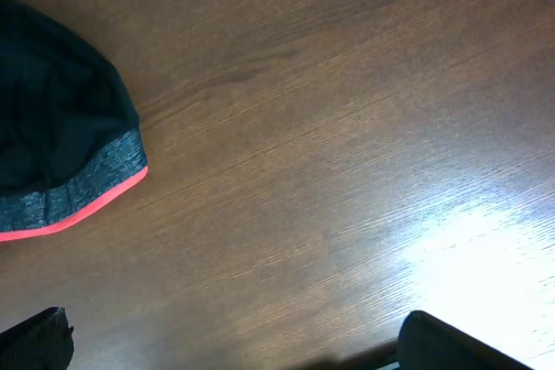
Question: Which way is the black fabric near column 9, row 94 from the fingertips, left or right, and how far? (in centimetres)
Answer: 23.0 cm left

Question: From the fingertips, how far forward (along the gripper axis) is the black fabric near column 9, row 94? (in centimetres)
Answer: approx. 29.6 cm

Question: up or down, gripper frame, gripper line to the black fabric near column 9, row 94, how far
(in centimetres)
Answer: 1.7 cm up

